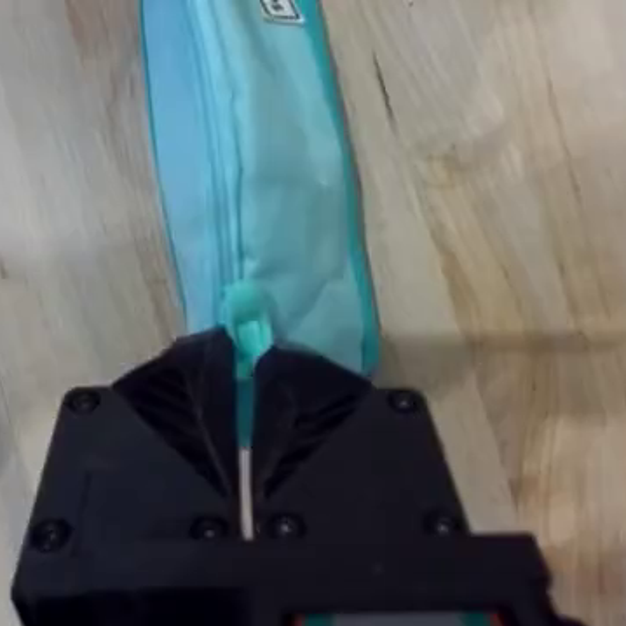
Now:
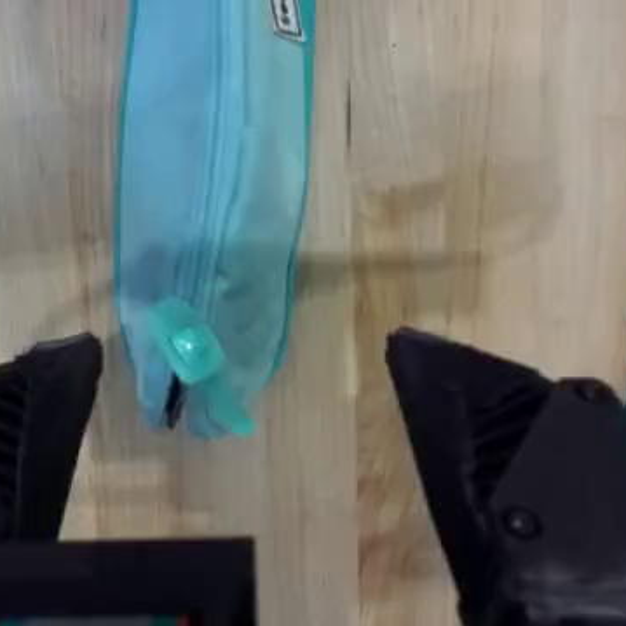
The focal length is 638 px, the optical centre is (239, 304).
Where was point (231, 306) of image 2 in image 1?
[270, 286]
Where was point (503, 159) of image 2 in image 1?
[571, 75]
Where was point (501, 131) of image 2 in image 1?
[559, 47]
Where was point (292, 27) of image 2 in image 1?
[286, 12]
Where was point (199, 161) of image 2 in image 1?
[202, 148]
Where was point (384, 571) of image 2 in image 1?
[577, 591]
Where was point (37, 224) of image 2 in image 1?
[111, 281]
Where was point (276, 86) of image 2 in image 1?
[273, 63]
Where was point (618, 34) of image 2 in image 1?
out of view
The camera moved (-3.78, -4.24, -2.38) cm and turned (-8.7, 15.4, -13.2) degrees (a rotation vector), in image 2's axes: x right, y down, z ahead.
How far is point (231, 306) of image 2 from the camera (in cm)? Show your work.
In image 1: (270, 286)
Lens distortion: small
With the camera's turn undone = (270, 286) rotated by (8.7, -15.4, 13.2) degrees = (112, 174)
Parallax in y = 174 - 306 = -132 px
Pixels from centre = 174 - 304 = -130 px
Depth = (focal length * move down - pixels from centre * move ahead) / parallax = (638 * (-4.24) - (-130) * (-2.38)) / (-132) = (-2705.12 - 309.4) / (-132) = -3014.52 / (-132) = 22.8 cm
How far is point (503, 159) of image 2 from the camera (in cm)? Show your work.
In image 1: (571, 75)
Lens distortion: small
With the camera's turn undone = (571, 75) rotated by (8.7, -15.4, 13.2) degrees = (439, 52)
Parallax in y = 52 - 159 = -107 px
Pixels from centre = 52 - 304 = -252 px
Depth = (focal length * move down - pixels from centre * move ahead) / parallax = (638 * (-4.24) - (-252) * (-2.38)) / (-107) = (-2705.12 - 599.76) / (-107) = -3304.88 / (-107) = 30.9 cm
